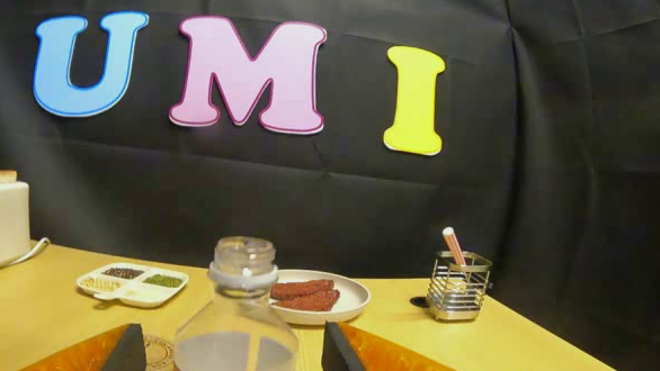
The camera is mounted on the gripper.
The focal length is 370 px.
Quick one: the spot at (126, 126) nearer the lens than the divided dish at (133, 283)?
No.

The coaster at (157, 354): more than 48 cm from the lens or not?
No.

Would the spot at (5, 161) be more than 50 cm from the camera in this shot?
Yes.

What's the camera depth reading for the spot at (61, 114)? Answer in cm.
Approx. 67.9 cm.

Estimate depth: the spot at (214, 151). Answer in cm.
Approx. 75.5 cm.

